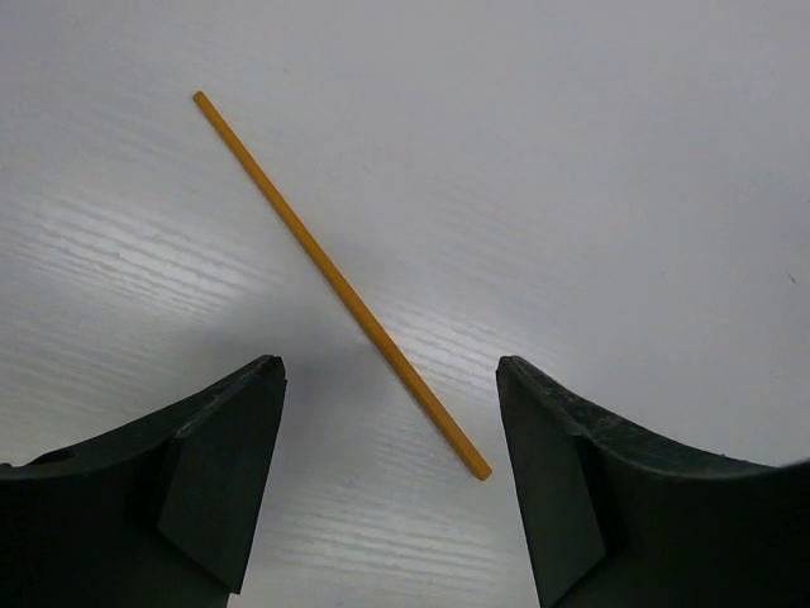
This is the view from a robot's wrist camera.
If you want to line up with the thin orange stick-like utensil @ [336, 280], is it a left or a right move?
left

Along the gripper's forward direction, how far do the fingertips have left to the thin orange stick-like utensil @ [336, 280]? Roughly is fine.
5 cm

